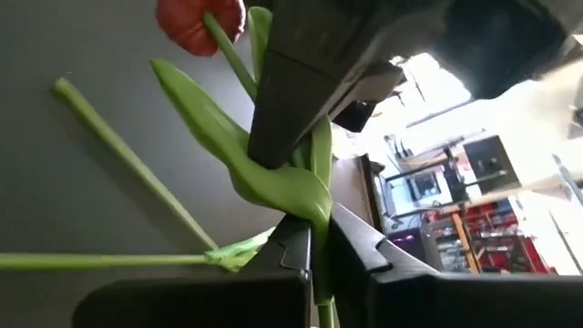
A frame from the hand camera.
Which of the two, the point at 220,230 or the point at 288,138, is further from the camera? the point at 220,230
Guess how far the point at 116,81 is from the lens. No need to be exact. Spell it out. nine inches
Give the depth of the point at 219,204 relative to the camera. No need to be exact. Spell it out. eleven inches
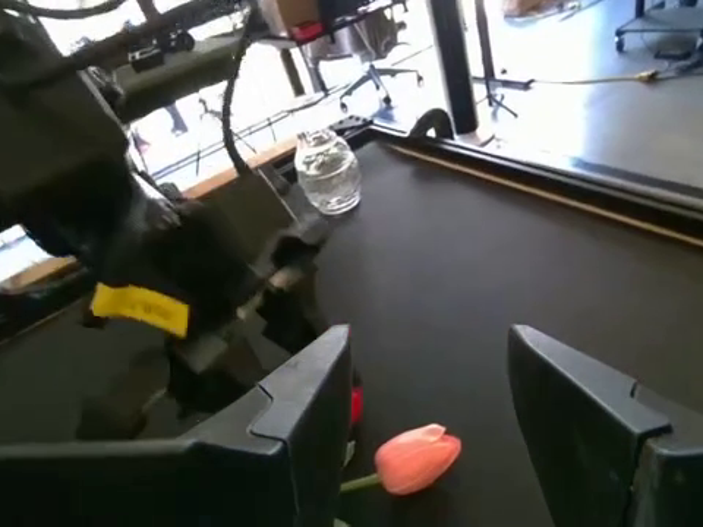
Which of the two, the point at 30,372 or the point at 599,82, is further from the camera? the point at 599,82
Guess how far the point at 500,255 is from the lens. No need to be exact. Spell it out. seventeen inches
Give the depth of the point at 254,201 relative to the camera. No need to be exact. Spell it out. ten inches
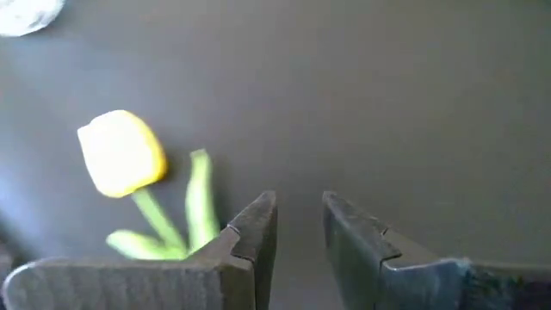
Which of the two, the point at 273,204 or the point at 268,47, is further from the camera? the point at 268,47
Guess how far the point at 462,164 is from the lens. No need to be exact. Spell it out. six inches
Give the depth of the point at 442,99 relative to the camera. No need to be exact. Spell it out. six inches
